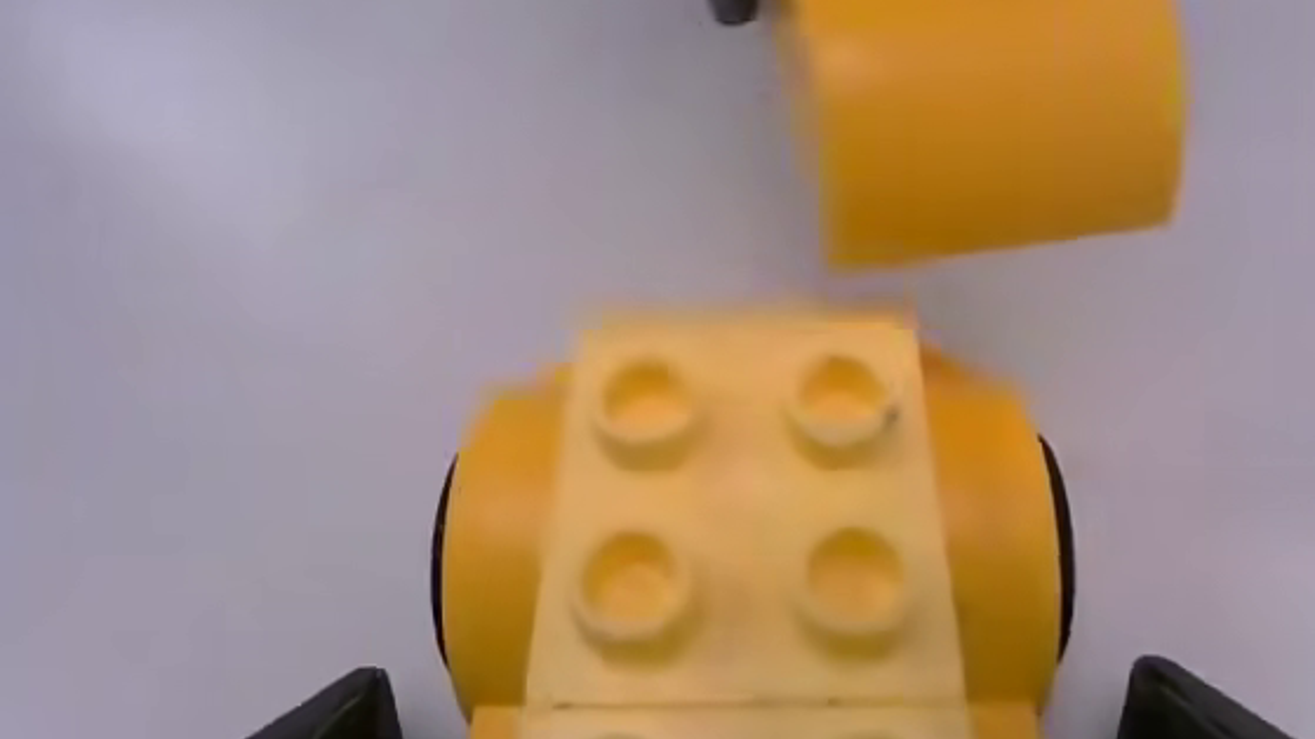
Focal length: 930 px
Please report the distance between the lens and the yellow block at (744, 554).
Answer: Close to 7.5 centimetres.
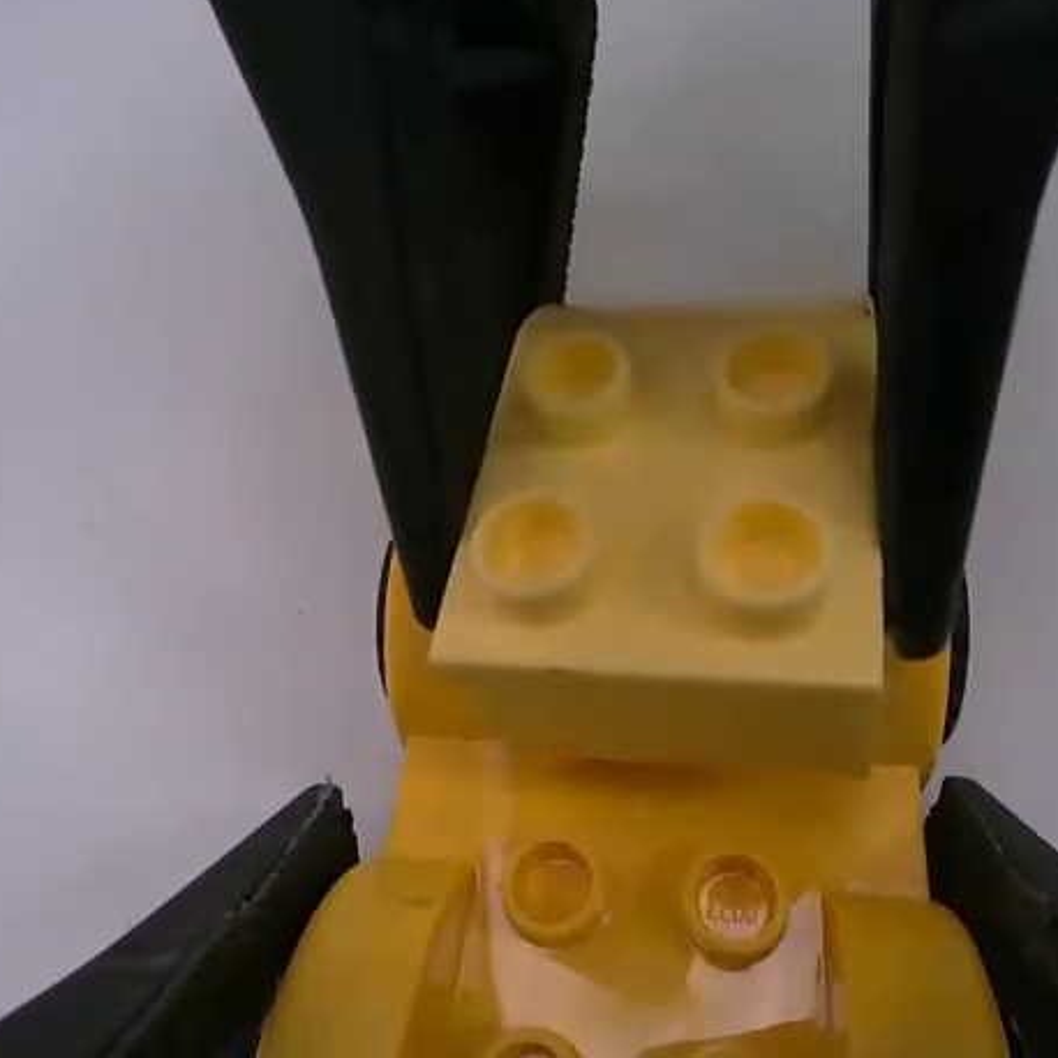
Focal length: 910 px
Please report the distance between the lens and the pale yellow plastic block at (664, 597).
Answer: Close to 7.4 centimetres.
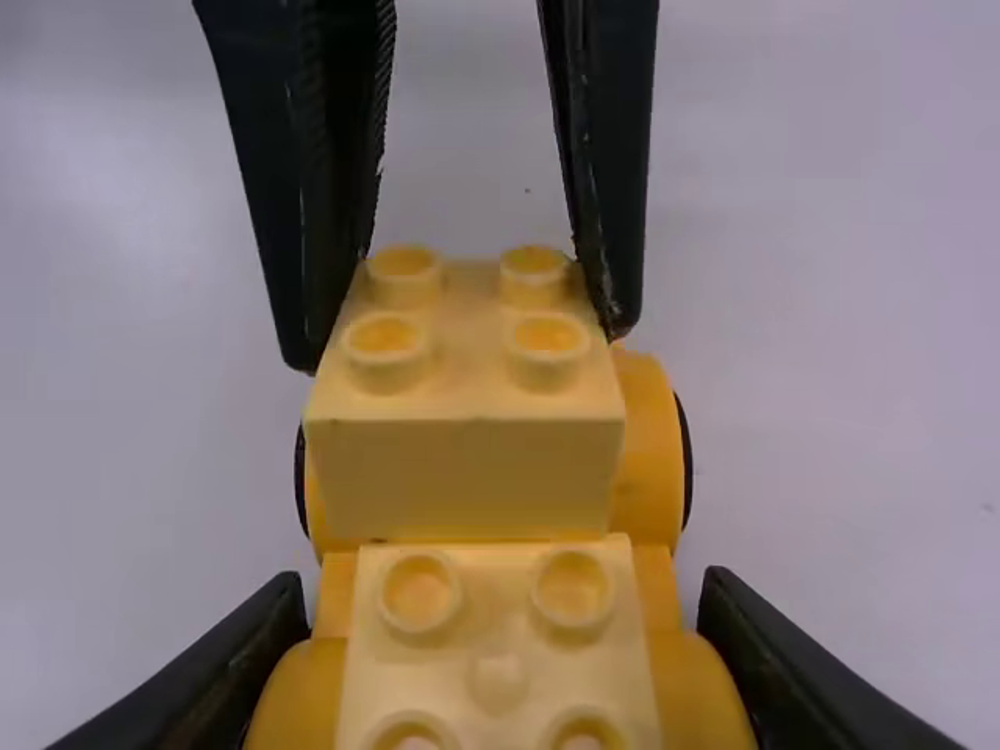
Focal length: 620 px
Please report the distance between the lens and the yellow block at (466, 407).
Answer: Close to 6.4 centimetres.
